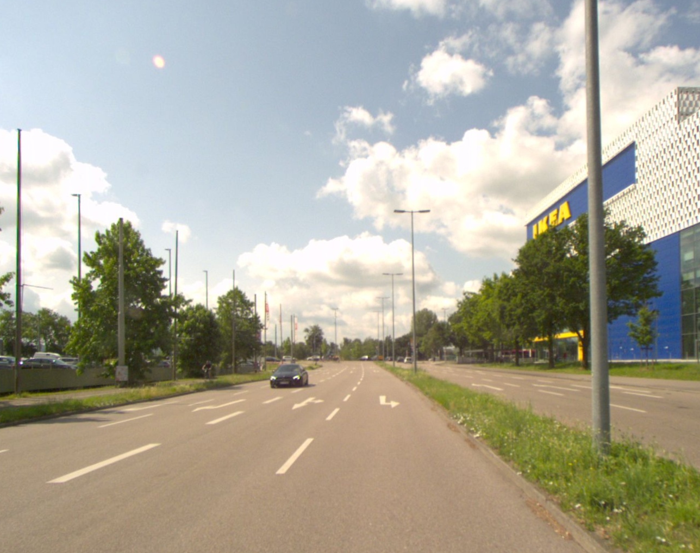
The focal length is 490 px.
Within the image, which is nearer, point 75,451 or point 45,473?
point 45,473

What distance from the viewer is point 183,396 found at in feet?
80.6

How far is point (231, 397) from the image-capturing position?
74.1 ft

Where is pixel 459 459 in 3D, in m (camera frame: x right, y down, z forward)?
(1.74, 2.88, 7.34)

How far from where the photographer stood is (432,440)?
9.20 meters

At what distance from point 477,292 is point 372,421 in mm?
69972

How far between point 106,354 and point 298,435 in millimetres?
22376

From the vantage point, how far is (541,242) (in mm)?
54049

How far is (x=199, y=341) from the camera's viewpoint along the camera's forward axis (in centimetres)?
4418

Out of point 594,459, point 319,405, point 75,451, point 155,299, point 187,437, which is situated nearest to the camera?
point 594,459

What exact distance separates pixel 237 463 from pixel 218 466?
1.06ft

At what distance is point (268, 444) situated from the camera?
9447 mm

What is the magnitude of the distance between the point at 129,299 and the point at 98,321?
8.28 ft

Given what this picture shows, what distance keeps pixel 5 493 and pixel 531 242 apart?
162 ft

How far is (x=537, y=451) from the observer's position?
19.7ft

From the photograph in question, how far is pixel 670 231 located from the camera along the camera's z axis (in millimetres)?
59083

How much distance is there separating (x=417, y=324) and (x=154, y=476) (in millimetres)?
29325

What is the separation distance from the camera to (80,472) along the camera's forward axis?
301 inches

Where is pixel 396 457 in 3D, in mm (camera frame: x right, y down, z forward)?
(772, 2954, 7676)

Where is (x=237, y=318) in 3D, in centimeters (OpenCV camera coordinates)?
(-1285, 513, 5832)

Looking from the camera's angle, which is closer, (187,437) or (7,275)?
(187,437)

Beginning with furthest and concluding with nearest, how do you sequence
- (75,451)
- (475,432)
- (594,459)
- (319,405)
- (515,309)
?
(515,309) > (319,405) > (75,451) > (475,432) > (594,459)

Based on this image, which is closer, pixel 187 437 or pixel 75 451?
pixel 75 451
